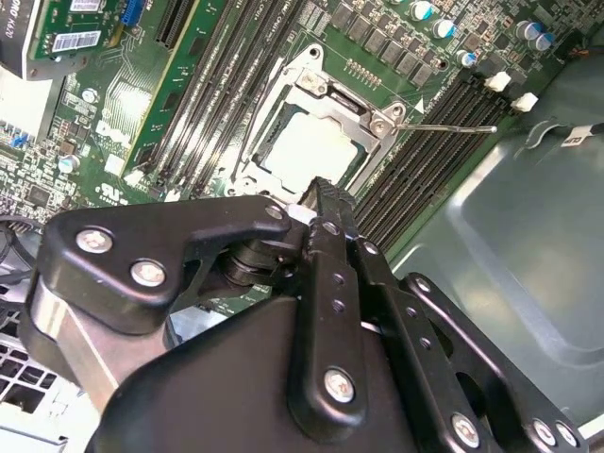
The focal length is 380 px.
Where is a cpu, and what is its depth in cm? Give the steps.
Position in the image: (305, 143)
Endpoints: (289, 189), (334, 120)
Span in pixels = √((334 - 289)² + (189 - 120)²) = 82 px
True span ≈ 4.8 cm
Depth = focal length · true span / span in pixels = 380 · 4.8 / 82 = 22.2 cm
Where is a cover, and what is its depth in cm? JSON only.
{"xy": [344, 100], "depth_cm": 20.4}
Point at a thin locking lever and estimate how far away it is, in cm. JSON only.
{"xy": [447, 128], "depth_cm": 21.2}
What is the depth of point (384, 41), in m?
0.192
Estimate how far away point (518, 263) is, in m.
0.175
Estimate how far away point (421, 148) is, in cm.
22.1
